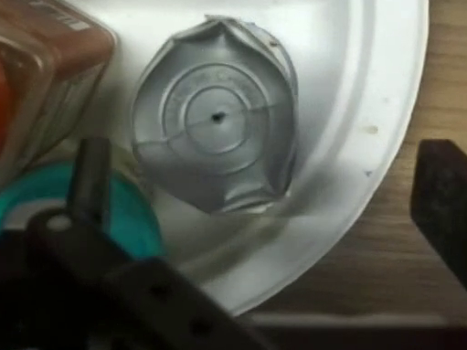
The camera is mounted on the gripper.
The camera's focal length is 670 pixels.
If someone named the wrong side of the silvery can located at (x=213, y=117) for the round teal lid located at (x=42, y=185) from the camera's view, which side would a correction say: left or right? left
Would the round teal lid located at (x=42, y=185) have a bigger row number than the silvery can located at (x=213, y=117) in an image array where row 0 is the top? yes
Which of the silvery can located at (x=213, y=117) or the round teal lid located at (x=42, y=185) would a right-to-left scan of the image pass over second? the round teal lid
